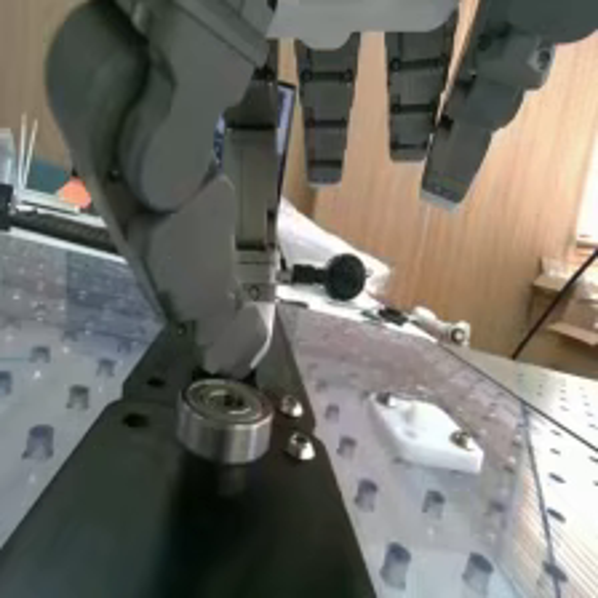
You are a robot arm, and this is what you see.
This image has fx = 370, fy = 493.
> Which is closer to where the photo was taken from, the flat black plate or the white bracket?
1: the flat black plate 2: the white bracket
1: the flat black plate
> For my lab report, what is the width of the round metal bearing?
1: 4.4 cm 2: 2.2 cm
2: 2.2 cm
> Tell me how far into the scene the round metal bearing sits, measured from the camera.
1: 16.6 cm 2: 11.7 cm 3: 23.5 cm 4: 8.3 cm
4: 8.3 cm
